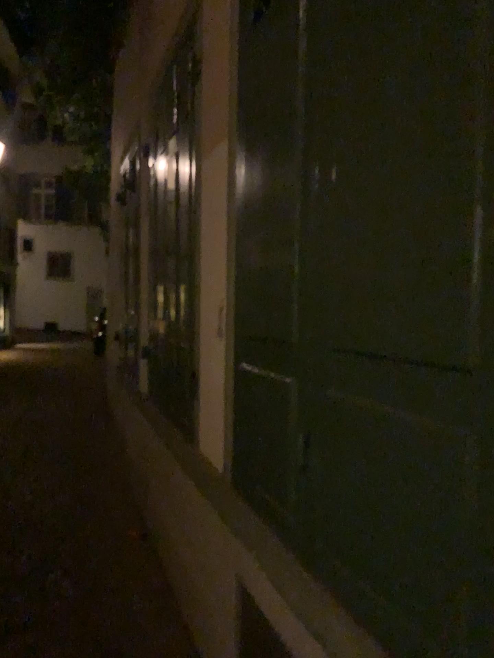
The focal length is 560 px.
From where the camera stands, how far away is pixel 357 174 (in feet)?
3.94

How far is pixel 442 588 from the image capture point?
93 cm

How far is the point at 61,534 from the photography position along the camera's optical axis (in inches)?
144

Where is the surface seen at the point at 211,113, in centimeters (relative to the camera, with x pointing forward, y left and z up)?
(237, 15, 89)

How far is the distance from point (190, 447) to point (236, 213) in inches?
50.8

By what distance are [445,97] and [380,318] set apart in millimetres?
417

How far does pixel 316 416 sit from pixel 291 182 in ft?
2.14

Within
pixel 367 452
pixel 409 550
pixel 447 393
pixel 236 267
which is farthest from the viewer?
pixel 236 267

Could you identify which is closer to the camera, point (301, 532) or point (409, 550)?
point (409, 550)

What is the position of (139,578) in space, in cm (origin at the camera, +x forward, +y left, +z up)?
(308, 59, -142)

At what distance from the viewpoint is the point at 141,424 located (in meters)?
4.41

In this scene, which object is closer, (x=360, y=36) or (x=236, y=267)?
(x=360, y=36)

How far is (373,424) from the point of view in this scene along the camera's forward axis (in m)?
1.14

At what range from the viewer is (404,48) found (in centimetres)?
105

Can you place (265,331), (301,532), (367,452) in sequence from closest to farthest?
(367,452) → (301,532) → (265,331)

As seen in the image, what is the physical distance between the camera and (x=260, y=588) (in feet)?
5.83

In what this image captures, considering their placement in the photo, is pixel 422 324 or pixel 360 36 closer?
pixel 422 324

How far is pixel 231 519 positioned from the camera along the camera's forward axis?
6.73 ft

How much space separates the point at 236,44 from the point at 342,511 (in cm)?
168

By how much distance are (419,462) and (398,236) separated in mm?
418

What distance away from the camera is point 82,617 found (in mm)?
2713

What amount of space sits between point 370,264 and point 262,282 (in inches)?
25.7

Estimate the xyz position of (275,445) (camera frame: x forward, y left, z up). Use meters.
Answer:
(1.65, -0.09, -0.37)
